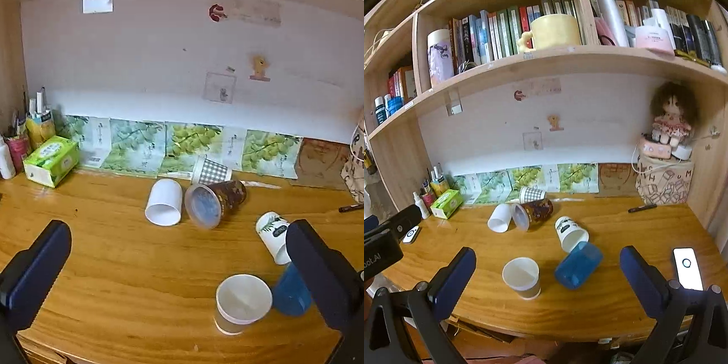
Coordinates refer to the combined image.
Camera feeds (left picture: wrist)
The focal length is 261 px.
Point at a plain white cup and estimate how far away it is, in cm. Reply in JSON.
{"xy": [163, 203], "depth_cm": 46.2}
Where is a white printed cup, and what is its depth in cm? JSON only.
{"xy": [275, 236], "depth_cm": 39.9}
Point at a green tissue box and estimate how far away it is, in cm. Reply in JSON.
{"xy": [51, 160], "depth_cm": 54.8}
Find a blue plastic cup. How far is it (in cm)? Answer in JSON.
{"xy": [290, 293], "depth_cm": 30.6}
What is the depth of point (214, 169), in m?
0.565
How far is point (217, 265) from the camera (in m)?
0.407
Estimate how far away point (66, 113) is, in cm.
68.9
